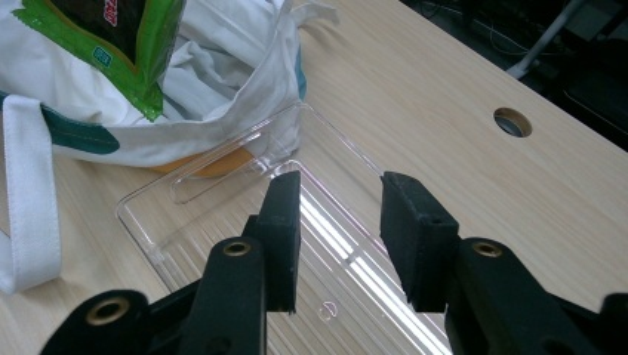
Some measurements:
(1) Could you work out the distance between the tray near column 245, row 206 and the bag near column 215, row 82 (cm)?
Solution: I get 14 centimetres.
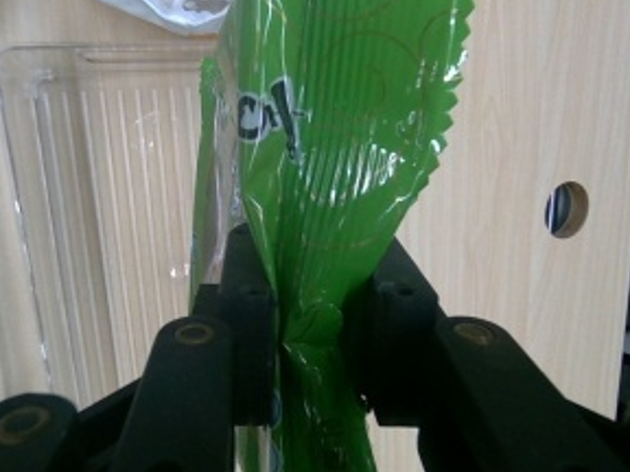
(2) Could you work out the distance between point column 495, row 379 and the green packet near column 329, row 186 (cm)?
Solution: I get 4 centimetres.
